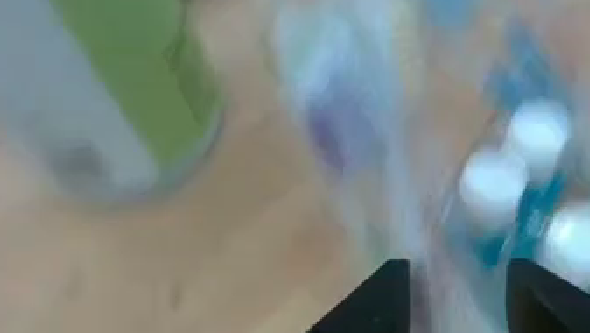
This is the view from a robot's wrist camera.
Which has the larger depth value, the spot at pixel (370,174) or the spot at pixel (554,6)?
The spot at pixel (554,6)
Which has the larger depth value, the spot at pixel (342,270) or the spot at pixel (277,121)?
The spot at pixel (277,121)
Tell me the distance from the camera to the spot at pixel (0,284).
Roughly 11.9 inches
